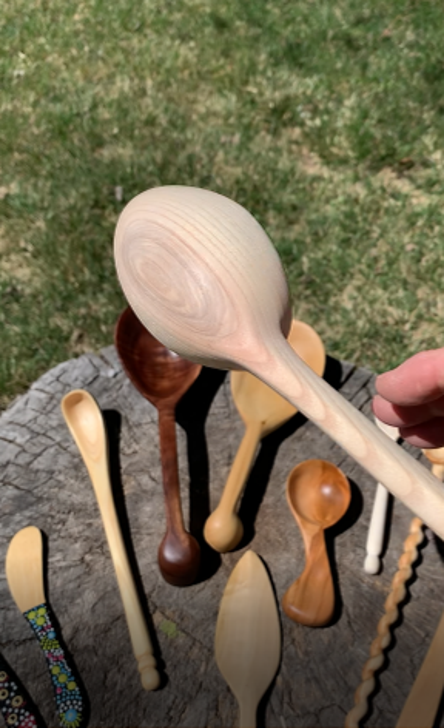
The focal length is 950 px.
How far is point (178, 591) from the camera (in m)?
0.544
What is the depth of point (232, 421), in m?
0.592
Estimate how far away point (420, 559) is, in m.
0.552
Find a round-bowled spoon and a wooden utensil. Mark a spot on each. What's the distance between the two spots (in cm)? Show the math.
Round-bowled spoon: at (164, 397), depth: about 57.8 cm
Wooden utensil: at (99, 475), depth: about 56.1 cm
Offset across the image: about 5.9 cm
Depth offset = 57.8 - 56.1 = 1.7 cm
Straight-line distance = sqrt(offset across the image^2 + depth offset^2) = sqrt(5.9^2 + 1.7^2) = 6.1 cm
